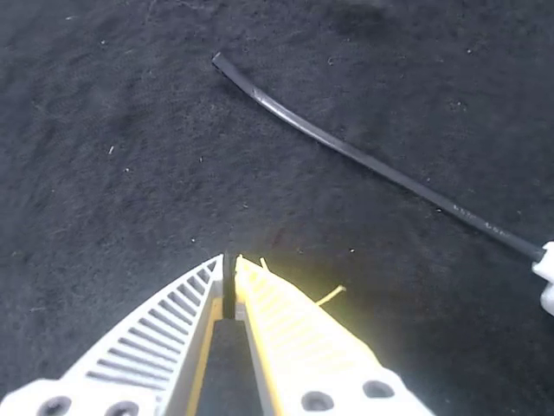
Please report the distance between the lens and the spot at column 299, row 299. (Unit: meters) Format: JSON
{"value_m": 0.103}
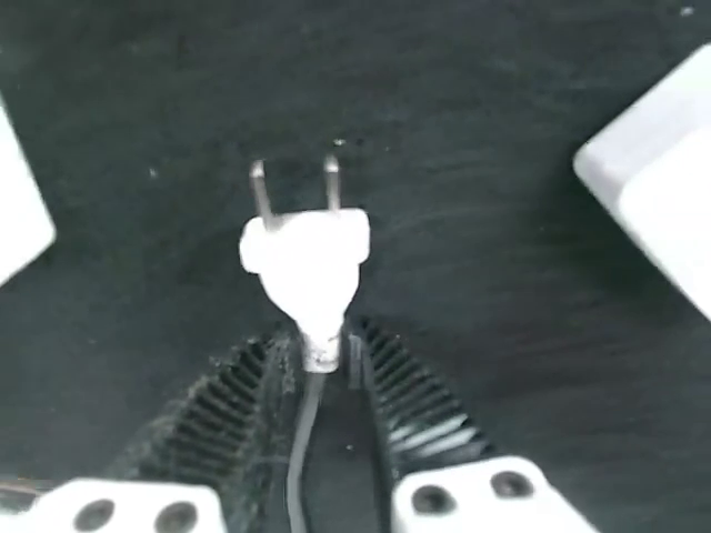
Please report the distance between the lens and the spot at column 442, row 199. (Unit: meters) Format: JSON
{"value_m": 0.095}
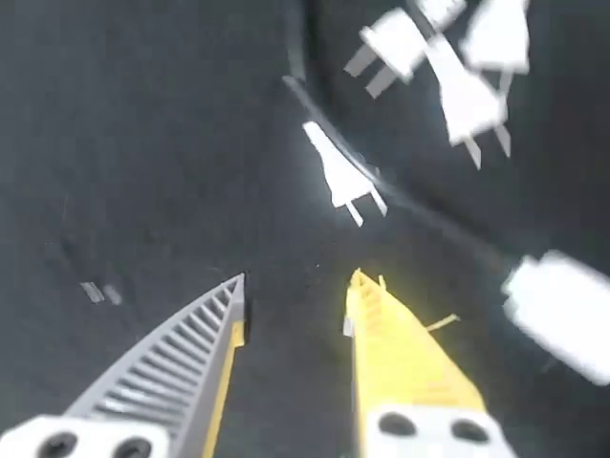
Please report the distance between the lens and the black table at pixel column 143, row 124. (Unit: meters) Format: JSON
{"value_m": 0.211}
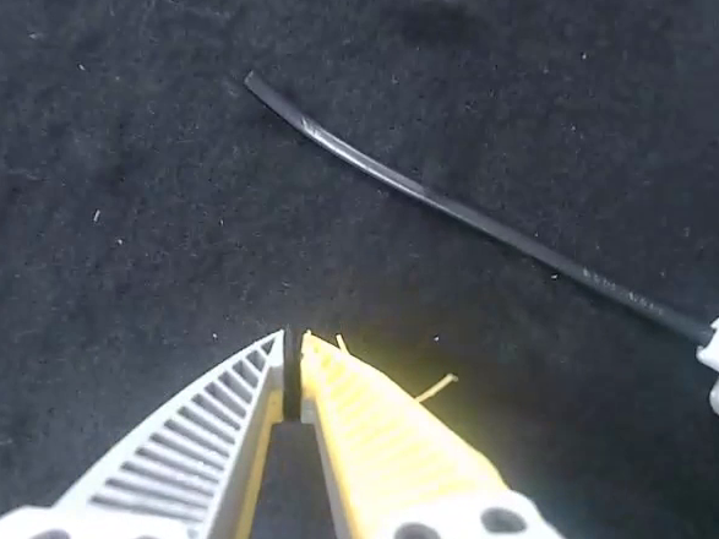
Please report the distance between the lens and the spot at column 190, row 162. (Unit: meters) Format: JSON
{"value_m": 0.145}
